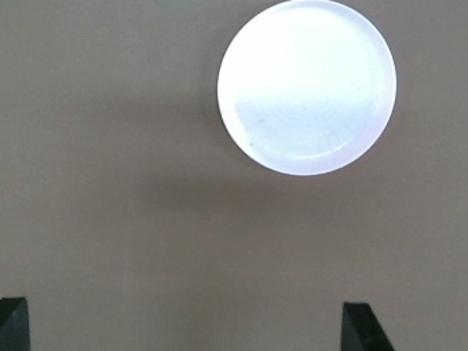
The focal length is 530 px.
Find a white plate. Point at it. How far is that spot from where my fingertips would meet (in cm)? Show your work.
Where the fingertips would meet: pixel (189, 314), depth ≈ 16.4 cm
White plate: pixel (309, 70), depth ≈ 56.3 cm
Ahead = object depth − fingertip depth = 56.3 − 16.4 = 39.9 cm
Right of the fingertips ≈ 9.9 cm
Down from the fingertips ≈ -11.2 cm
Distance = √(ahead² + right² + down²) = √(39.9² + 9.9² + (-11.2)²) = 42.6 cm
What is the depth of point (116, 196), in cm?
59.2
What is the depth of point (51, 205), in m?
0.594
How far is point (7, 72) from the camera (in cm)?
56.2
